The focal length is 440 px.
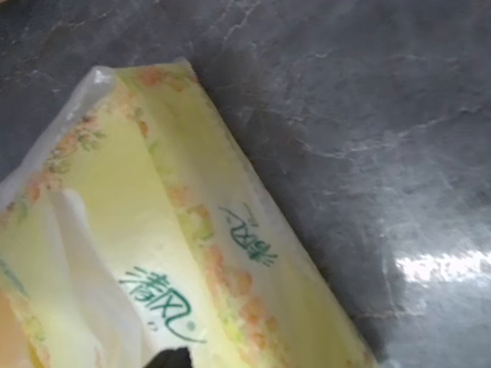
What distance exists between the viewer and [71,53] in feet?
0.644

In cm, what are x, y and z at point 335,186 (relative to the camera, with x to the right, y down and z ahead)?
(3.2, 0.1, 14.9)

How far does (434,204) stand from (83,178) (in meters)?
0.110

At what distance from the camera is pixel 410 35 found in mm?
121

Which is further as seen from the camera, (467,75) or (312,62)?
(312,62)

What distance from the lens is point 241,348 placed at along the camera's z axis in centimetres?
13.2

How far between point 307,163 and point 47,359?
4.44 inches

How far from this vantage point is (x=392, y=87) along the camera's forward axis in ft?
0.421

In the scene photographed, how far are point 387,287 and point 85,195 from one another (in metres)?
0.102

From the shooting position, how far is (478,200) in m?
0.124

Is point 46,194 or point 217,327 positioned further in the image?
point 46,194

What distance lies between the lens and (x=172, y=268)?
5.55 inches

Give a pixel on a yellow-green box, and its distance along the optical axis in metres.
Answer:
[158,276], 0.145 metres

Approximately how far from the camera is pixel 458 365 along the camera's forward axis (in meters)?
0.144

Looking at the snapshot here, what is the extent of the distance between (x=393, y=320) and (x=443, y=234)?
1.44 inches

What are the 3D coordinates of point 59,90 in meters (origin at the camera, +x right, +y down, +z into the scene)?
(-0.076, -0.039, 0.207)

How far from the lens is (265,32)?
0.480ft

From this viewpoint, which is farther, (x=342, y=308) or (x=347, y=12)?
(x=342, y=308)
